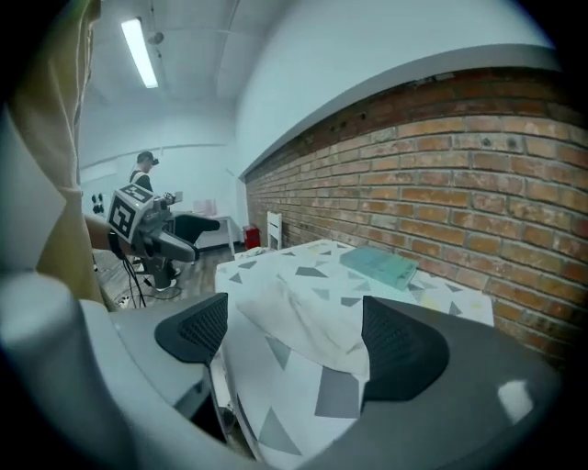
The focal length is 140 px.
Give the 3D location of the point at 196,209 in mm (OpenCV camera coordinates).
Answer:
(-1788, -336, 2131)

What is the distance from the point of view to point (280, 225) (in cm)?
121.2

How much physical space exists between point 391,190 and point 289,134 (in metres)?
0.720

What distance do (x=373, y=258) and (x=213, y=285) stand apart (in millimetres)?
1828

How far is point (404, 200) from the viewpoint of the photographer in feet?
1.376

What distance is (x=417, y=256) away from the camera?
15.71 inches

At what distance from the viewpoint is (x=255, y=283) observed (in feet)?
1.350

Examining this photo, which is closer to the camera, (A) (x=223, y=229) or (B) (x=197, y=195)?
(B) (x=197, y=195)

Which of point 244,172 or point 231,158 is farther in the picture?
point 231,158

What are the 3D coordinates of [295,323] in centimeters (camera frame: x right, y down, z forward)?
(-0.2, 20.5, 26.2)

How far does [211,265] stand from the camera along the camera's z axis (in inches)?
79.12

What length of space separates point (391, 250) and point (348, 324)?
0.382m

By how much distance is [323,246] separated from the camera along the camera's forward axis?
0.702 m

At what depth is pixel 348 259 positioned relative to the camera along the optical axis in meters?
0.484

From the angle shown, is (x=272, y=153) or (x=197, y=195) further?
(x=197, y=195)

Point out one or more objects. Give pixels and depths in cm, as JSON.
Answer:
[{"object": "towel", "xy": [308, 322], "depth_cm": 26.4}]

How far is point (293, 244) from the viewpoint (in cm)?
121.2

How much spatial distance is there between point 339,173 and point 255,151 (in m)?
1.059
